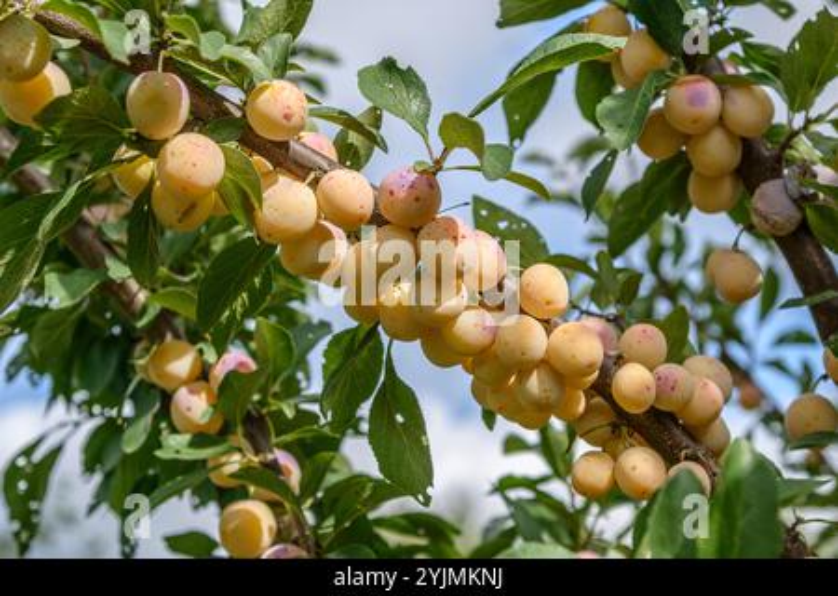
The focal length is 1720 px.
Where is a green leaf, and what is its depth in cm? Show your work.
Position in the image: (554, 62)
Edges: (470, 114), (621, 38)
Apparent size = sqrt((621 - 470)^2 + (114 - 38)^2) = 169 px
Actual size ≈ 7.1 cm
Distance = focal length * actual size / apparent size = 1720 * 7.1 / 169 = 72.3 cm
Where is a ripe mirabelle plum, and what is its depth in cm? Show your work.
Position in the image: (285, 211)
Edges: (269, 243), (302, 183)
Apparent size = sqrt((302 - 269)^2 + (243 - 183)^2) = 68 px
Actual size ≈ 2.9 cm
Distance = focal length * actual size / apparent size = 1720 * 2.9 / 68 = 73.4 cm
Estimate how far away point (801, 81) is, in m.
0.880
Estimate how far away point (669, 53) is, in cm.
88.5
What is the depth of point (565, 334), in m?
0.749
